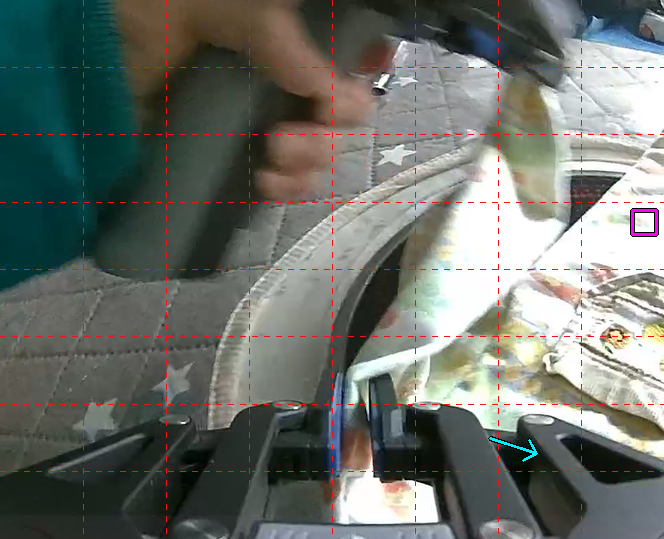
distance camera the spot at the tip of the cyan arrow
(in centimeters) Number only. 7.7
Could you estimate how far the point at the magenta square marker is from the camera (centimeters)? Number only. 21.1
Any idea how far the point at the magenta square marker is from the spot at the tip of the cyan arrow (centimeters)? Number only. 18.3
